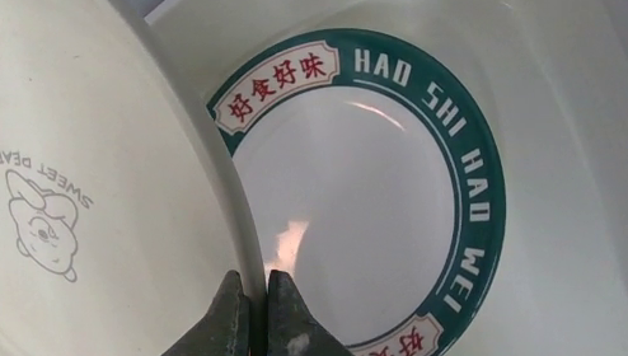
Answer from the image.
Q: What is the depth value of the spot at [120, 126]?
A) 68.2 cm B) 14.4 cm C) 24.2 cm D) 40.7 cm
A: B)
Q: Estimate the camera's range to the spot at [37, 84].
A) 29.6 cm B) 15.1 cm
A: B)
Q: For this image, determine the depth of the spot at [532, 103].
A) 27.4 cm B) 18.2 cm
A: A)
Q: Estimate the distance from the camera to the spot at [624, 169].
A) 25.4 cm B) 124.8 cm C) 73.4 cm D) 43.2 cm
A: A)
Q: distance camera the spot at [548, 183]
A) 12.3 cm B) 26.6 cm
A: B)
